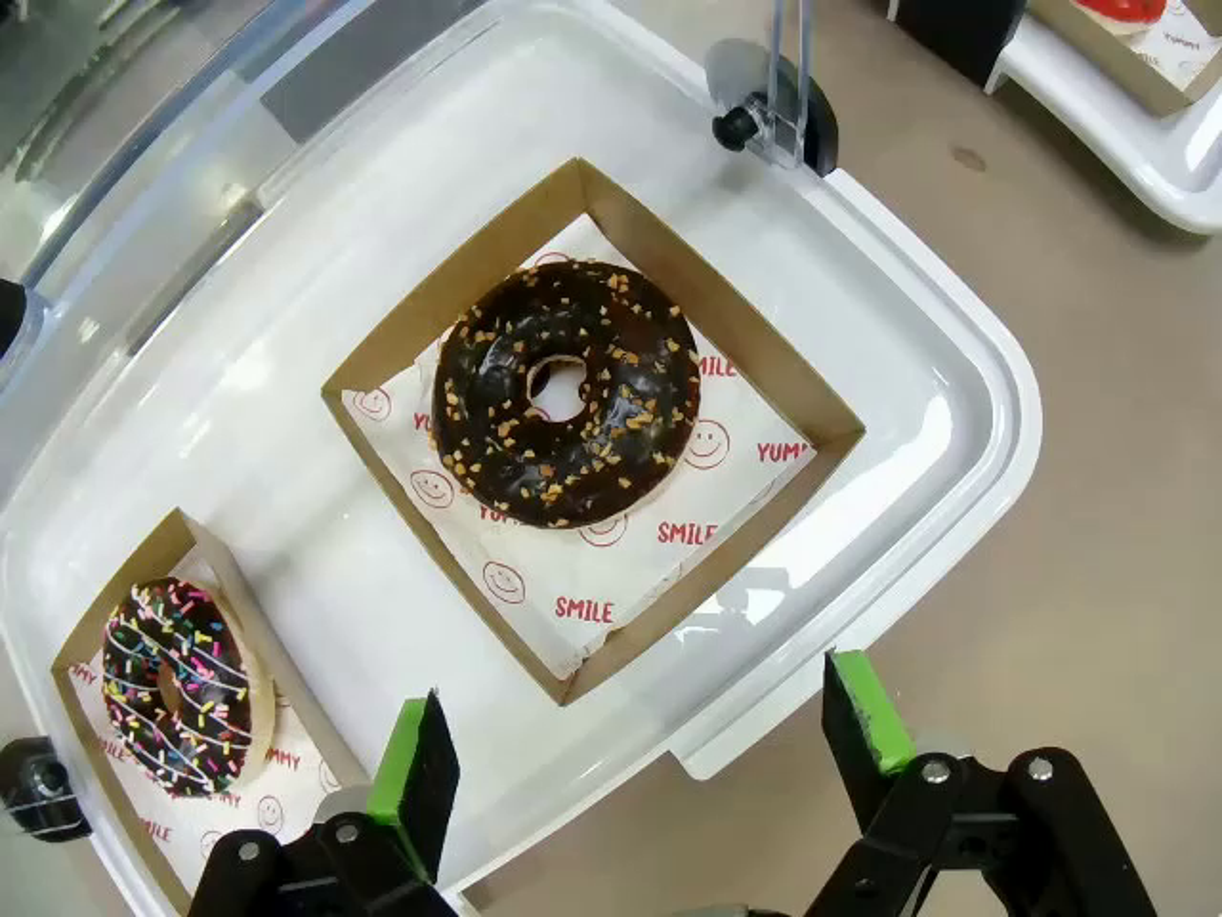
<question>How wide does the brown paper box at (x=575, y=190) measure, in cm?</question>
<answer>about 13.3 centimeters</answer>
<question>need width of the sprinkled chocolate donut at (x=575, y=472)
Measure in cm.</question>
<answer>about 8.8 centimeters</answer>
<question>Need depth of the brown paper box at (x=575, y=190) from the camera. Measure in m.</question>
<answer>about 0.241 meters</answer>
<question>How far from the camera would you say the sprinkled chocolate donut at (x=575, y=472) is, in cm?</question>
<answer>about 21.0 centimeters</answer>
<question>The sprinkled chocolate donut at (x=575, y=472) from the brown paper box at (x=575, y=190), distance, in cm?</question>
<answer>about 10.9 centimeters</answer>
